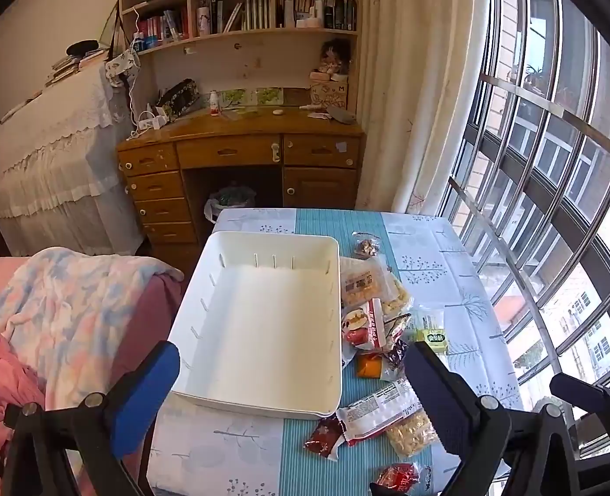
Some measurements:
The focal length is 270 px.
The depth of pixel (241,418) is 332 mm.
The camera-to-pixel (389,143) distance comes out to 663 mm.
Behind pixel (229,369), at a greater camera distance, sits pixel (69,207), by 693 mm.
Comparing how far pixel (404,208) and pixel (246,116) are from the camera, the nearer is pixel (404,208).
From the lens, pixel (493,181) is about 597 mm away.
